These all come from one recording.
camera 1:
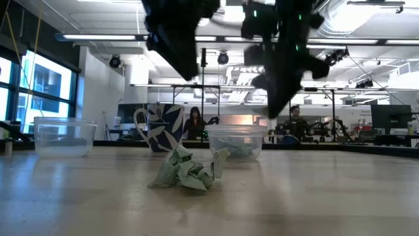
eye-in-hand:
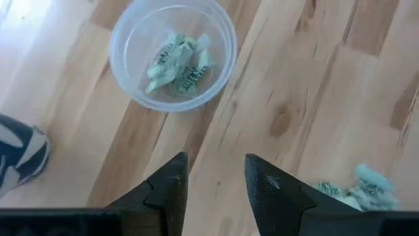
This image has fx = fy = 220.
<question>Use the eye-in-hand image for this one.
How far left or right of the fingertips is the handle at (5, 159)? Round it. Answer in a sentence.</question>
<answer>In the left-right direction, the handle at (5, 159) is displaced from the claw by 7 inches to the left.</answer>
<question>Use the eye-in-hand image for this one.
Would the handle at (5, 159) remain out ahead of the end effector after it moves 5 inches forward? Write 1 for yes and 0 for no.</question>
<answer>0</answer>
